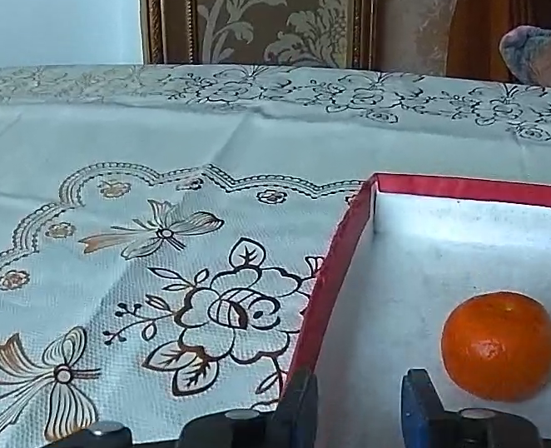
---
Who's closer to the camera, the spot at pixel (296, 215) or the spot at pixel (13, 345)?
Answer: Looks like the spot at pixel (13, 345).
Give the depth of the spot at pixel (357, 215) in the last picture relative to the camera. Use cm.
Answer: Maybe 28.7cm.
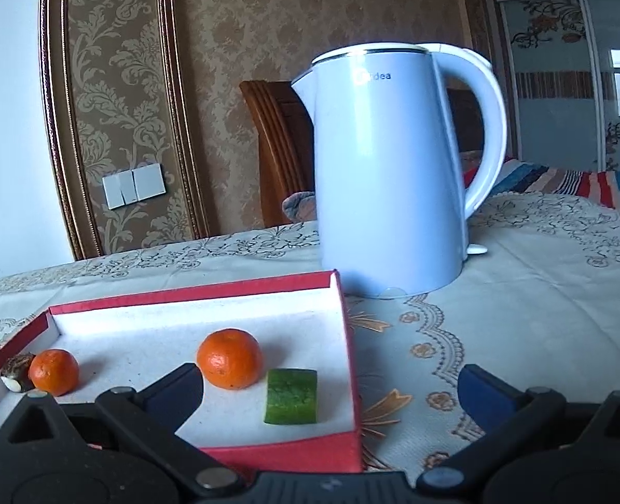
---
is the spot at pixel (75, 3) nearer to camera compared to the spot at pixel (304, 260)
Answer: no
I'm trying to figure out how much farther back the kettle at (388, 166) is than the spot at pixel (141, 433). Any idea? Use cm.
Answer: Looks like 26.3cm.
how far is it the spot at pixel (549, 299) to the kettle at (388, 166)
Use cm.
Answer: That's roughly 18.6cm.
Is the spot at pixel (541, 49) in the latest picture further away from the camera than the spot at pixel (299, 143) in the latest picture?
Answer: yes
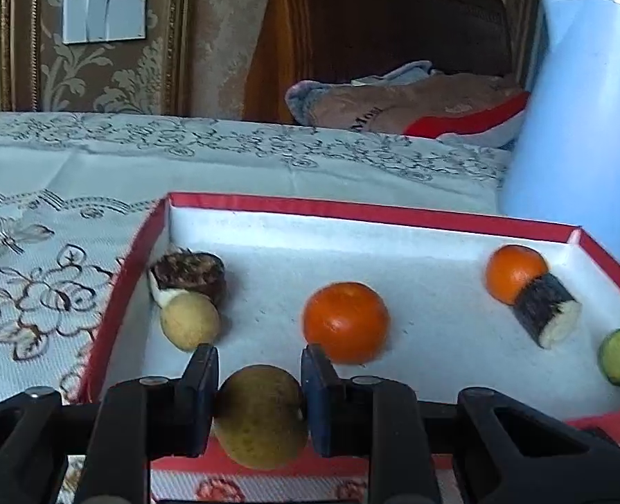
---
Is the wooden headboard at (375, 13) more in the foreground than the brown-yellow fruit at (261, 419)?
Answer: no
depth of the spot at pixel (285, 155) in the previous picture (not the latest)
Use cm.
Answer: Close to 123.0cm.
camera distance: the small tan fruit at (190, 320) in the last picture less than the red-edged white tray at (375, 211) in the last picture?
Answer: yes
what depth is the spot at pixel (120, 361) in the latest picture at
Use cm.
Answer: Estimated at 21.2cm.
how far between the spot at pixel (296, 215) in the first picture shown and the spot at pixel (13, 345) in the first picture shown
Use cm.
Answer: 17.0cm or so.
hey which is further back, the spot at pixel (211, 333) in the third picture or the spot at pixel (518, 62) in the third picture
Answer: I'd go with the spot at pixel (518, 62) in the third picture.
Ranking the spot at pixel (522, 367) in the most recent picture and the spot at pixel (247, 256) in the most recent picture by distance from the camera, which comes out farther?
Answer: The spot at pixel (247, 256) in the most recent picture is the more distant one.
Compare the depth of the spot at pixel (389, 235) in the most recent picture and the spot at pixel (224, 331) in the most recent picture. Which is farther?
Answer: The spot at pixel (389, 235) in the most recent picture is the more distant one.
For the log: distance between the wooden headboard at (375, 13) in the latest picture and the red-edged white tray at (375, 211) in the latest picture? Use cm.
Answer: My estimate is 126.3cm.
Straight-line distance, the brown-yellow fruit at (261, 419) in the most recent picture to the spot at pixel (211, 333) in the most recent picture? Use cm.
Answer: They're about 11.8cm apart.
